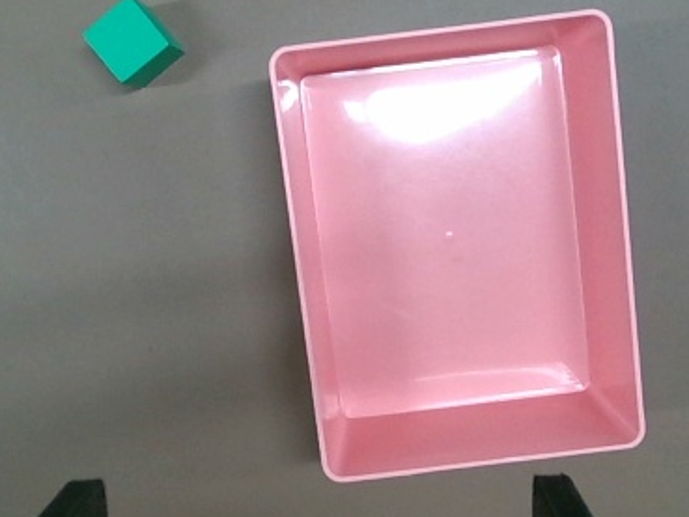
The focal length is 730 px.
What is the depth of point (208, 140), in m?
0.609
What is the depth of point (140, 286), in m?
0.624
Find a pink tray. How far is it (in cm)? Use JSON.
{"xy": [452, 155], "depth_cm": 60.7}
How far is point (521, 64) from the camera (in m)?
0.597
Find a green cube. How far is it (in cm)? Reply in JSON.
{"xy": [129, 40], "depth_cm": 55.3}
